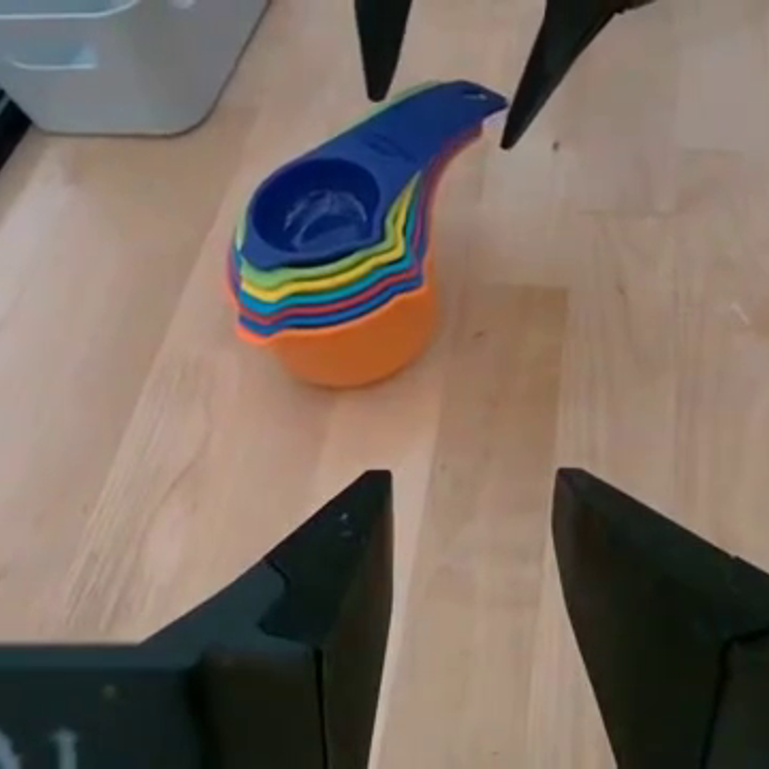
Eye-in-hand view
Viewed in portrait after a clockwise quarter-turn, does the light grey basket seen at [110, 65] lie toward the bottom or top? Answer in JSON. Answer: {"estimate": "top"}
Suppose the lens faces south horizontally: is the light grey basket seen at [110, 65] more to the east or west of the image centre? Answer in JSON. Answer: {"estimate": "east"}
